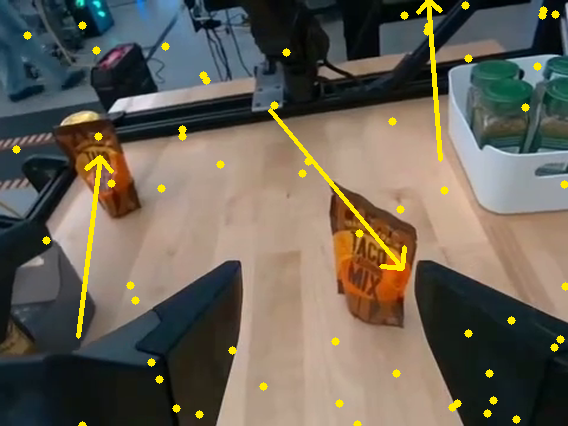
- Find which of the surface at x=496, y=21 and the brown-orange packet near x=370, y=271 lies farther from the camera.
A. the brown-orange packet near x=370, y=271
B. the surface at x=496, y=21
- B
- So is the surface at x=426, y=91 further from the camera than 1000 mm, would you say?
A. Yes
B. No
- B
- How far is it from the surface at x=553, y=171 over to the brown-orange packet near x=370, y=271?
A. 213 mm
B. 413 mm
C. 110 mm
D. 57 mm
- A
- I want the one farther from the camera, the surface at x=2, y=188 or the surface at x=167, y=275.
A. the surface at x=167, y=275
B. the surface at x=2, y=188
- B
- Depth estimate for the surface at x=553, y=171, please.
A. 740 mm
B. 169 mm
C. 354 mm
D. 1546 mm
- C
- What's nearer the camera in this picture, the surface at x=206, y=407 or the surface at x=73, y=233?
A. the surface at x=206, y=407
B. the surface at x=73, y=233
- A
